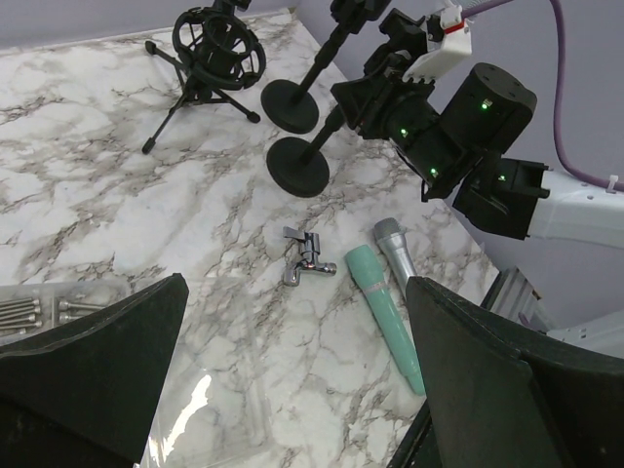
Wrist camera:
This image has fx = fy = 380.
nearer the camera? point <77, 271> or point <426, 364>
Point <426, 364>.
Pick the nearer of point <311, 316> and point <118, 262>.
Point <118, 262>.
Identify whichever of point <197, 263> and point <249, 106> lies farther from the camera.
Point <249, 106>.
camera to point <104, 287> distance pls
(Unit: cm)
41.3 cm.
Report the point-to-point distance between point <249, 106> and point <77, 271>. (Unit: cm)
37.1 cm.
